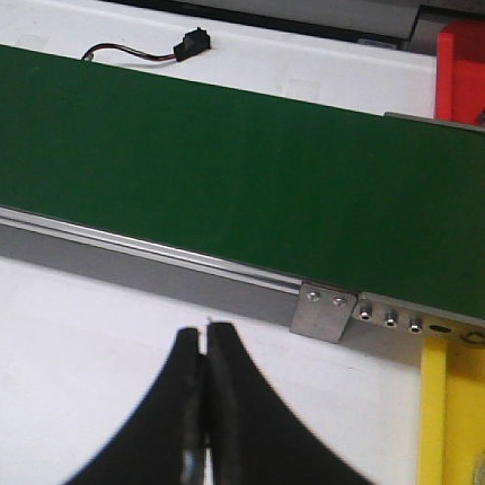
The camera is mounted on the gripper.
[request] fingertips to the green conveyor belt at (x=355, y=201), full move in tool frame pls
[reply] Shift 97 millimeters right, 47 millimeters down and 248 millimeters forward.
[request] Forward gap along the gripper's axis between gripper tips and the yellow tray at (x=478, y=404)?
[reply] 195 millimeters forward.
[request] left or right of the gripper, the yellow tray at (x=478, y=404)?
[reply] I'm going with right.
